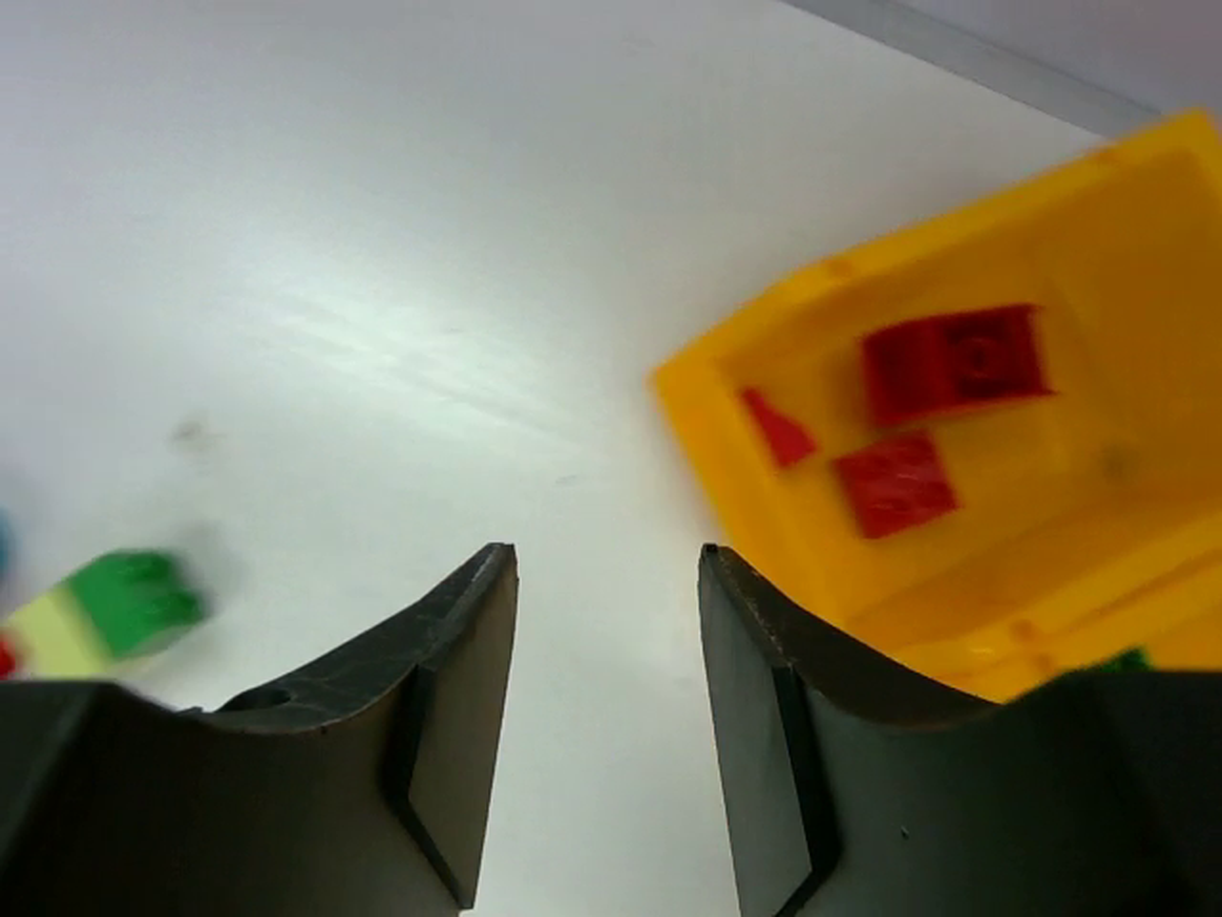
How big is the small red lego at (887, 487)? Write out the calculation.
True span ≈ 3.2 cm
Endpoints: (852, 502), (940, 466)
Span in pixels = √((940 − 852)² + (502 − 466)²) = 95 px
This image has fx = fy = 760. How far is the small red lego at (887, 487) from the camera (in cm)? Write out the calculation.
Depth = focal length × true span / span in pixels = 760 × 3.2 / 95 = 25.6 cm
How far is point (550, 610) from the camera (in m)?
0.27
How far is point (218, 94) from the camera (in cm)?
28.9
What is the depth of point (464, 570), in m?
0.13
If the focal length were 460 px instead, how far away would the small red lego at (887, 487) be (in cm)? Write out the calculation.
Depth = focal length × true span / span in pixels = 460 × 3.2 / 95 = 15.5 cm
